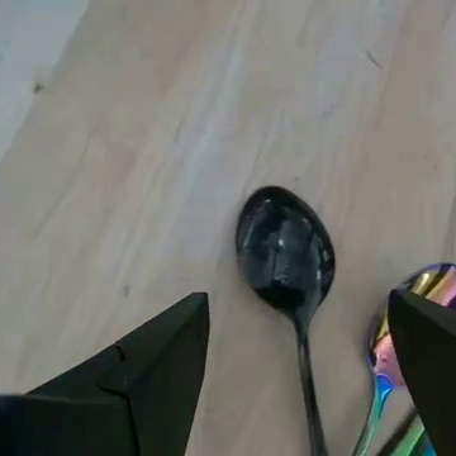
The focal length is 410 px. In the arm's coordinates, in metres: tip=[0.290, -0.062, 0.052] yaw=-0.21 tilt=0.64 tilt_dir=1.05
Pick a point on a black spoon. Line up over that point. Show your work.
Black spoon: at (285, 253)
Spot straight below the gripper: (249, 316)
Offset right in the image ≈ 0.011 m
Offset up in the image ≈ 0.023 m
Image right, in the arm's axes = (cos(yaw), sin(yaw)) = (cos(-0.21), sin(-0.21)) = (0.978, -0.208)
Image up, in the arm's axes = (-sin(yaw), cos(yaw)) = (0.208, 0.978)
Move = offset right × image right + offset up × image up = 0.011 × (0.978, -0.208) + 0.023 × (0.208, 0.978) = (0.016, 0.020) m
New position = tip + move = (0.290, -0.062) + (0.016, 0.020) = (0.306, -0.042) m
Length of the move = √(0.016² + 0.020²) = 0.026 m
Lined up before the move (within 0.02 m)? 0.026 ≥ 0.02, so no
